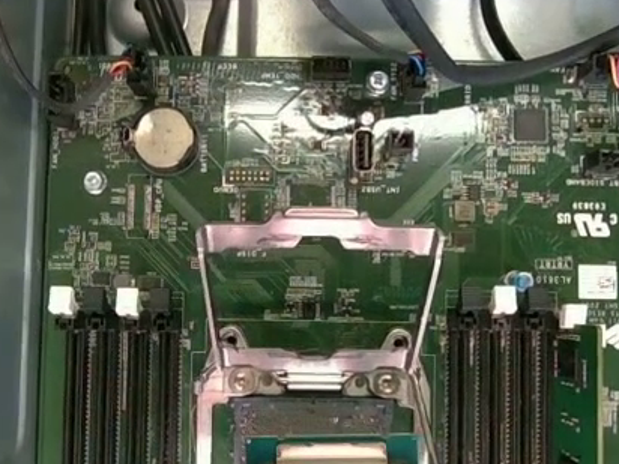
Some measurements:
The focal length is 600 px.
Prompt: What's the depth of the open socket at column 310, row 424 in this frame?
Response: Relative to the camera, the open socket at column 310, row 424 sits at a depth of 17.4 cm.

Prompt: The green motherboard at column 543, row 182: less than 50 cm from camera? (Y/N)
Response: Y

Prompt: Range to point column 607, row 256?
Response: The distance from the camera to point column 607, row 256 is 20.0 cm.

Prompt: So is point column 241, row 195 further from the camera than 9 cm, would you say? (Y/N)
Response: Y

Prompt: Could you check if point column 244, row 353 is closer to the camera than 39 cm? (Y/N)
Response: Y

